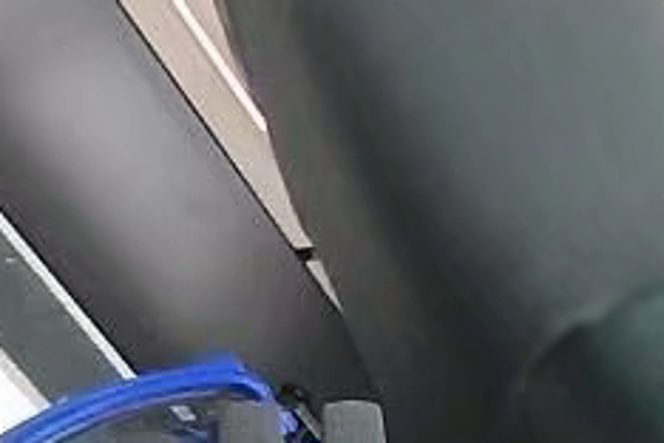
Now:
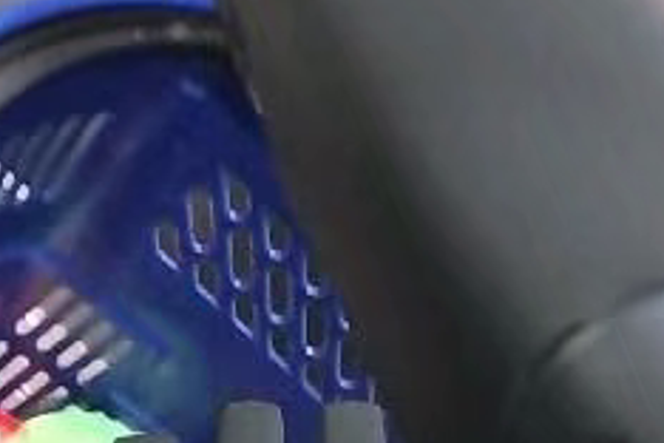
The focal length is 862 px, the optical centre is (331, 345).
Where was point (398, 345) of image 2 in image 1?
on the gripper
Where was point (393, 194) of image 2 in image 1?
on the gripper
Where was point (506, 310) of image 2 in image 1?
on the gripper
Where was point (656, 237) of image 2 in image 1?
on the gripper
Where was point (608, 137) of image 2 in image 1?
on the gripper
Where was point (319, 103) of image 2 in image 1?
on the gripper
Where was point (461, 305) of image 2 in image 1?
on the gripper
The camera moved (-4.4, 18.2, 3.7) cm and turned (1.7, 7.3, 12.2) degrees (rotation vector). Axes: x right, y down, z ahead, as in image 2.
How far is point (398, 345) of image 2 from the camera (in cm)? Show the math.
In image 1: it moves with the camera, so can't triangulate
Estimated depth ~ 6.2 cm
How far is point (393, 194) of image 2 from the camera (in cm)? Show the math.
In image 1: it moves with the camera, so can't triangulate
Estimated depth ~ 6.1 cm
